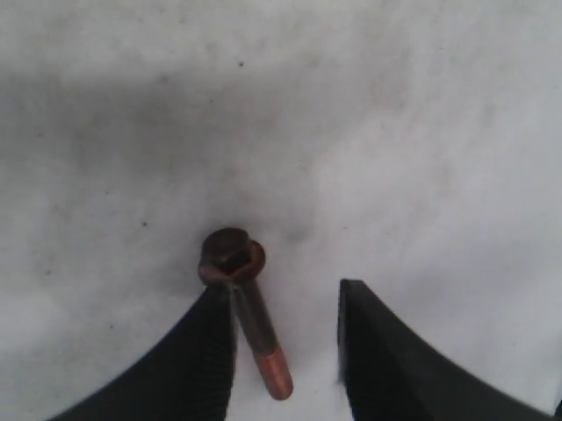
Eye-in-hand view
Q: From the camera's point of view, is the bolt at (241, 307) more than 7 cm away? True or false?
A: True
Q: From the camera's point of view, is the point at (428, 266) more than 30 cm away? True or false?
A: False
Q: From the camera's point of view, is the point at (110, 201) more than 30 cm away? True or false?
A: False
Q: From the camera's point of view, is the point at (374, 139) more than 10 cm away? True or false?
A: True
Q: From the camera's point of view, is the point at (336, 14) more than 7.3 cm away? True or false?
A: True
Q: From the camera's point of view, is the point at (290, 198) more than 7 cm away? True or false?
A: True
